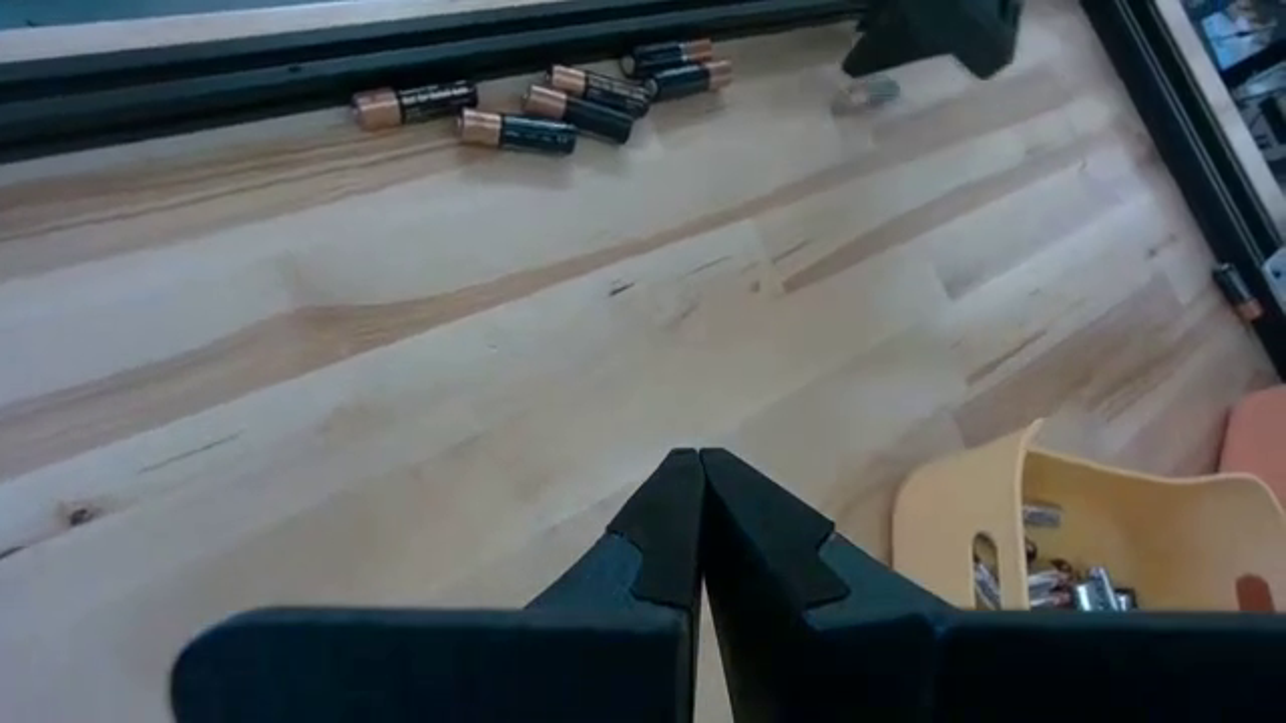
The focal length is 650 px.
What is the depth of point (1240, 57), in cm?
232.5
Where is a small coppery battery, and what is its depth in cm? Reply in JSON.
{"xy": [386, 109], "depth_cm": 25.2}
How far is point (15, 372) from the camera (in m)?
0.192
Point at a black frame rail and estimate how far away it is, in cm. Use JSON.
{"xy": [1238, 229], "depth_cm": 52.5}
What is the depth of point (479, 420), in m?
0.246
